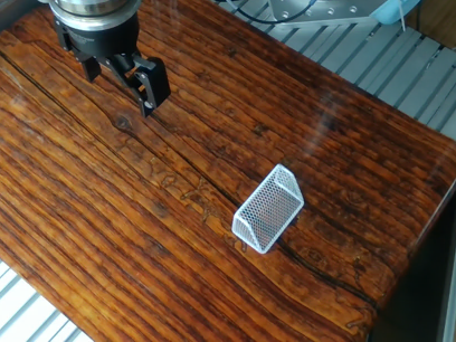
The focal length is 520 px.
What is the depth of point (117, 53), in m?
0.546
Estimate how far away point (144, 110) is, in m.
0.616
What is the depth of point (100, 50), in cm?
52.4
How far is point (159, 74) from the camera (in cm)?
55.6
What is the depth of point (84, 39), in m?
0.513
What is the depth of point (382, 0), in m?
0.870
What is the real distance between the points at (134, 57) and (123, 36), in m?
0.035
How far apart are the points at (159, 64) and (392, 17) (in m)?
0.509
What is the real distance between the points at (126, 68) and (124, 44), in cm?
3.8
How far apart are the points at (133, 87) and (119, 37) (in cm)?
7.5
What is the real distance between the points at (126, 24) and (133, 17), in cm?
1.2
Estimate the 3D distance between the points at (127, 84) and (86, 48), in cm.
6.7
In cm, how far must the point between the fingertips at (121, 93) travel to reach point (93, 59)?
5.3
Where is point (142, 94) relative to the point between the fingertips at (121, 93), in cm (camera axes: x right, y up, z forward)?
3.6, -0.7, -6.3
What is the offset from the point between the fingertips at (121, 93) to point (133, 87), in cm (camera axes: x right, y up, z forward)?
2.7, 0.0, -7.1
